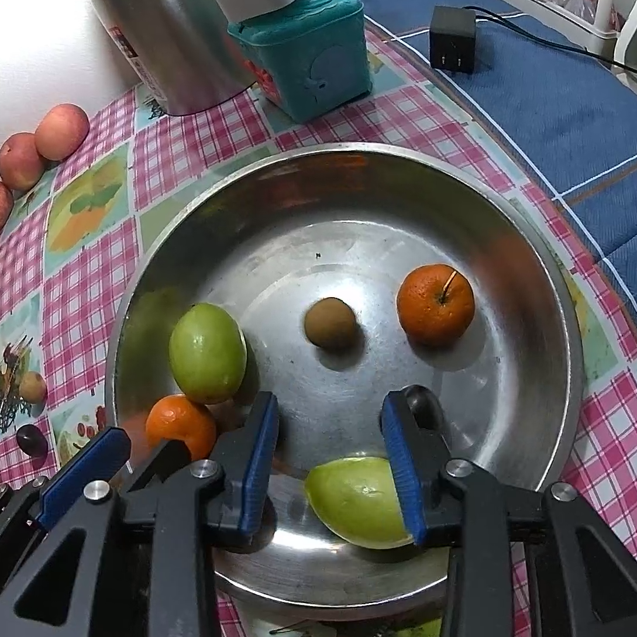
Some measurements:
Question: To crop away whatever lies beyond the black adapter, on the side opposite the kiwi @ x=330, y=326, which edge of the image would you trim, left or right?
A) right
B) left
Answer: A

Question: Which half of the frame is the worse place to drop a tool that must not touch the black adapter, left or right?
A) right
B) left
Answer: A

